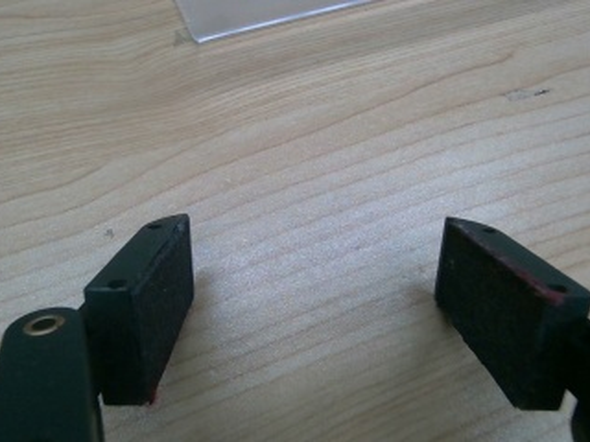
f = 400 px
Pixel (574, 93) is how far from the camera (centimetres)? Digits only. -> 14.8
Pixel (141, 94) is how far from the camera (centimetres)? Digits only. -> 14.0
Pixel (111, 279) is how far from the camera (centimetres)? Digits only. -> 6.4
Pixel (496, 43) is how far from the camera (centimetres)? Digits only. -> 16.1
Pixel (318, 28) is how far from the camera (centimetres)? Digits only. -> 16.2
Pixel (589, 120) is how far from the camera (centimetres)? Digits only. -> 14.1
